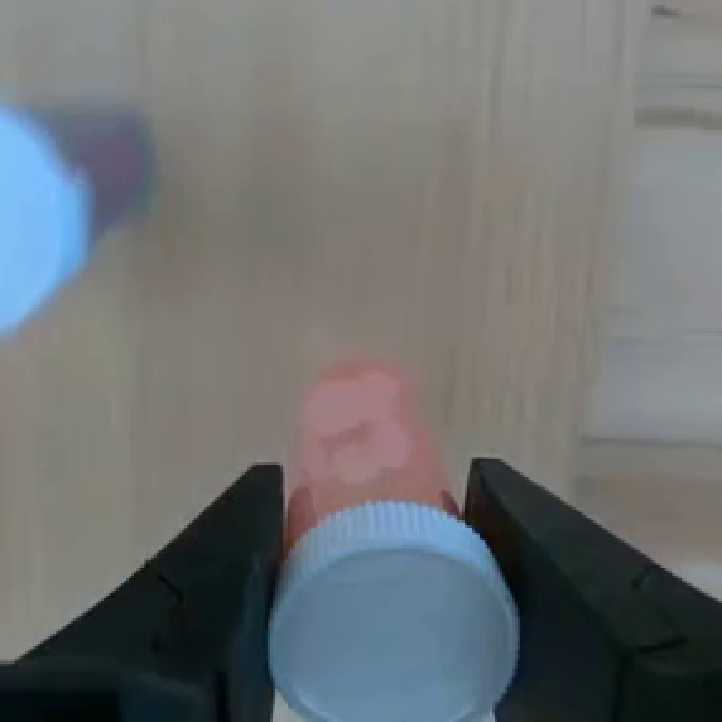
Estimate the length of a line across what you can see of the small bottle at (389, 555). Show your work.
Real span ~ 2.1 cm
Edge pixels: (287, 540), (497, 572)
Apparent span = sqrt((497 - 287)**2 + (572 - 540)**2) = 212 px
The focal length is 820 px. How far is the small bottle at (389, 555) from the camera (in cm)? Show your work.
Distance from the camera = focal length * real span / apparent span = 820 * 2.1 / 212 = 8.1 cm
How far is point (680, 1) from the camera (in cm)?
17.7
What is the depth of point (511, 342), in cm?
16.2
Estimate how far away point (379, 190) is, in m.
0.152
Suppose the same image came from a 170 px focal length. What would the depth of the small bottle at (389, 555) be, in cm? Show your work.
Distance from the camera = focal length * real span / apparent span = 170 * 2.1 / 212 = 1.7 cm
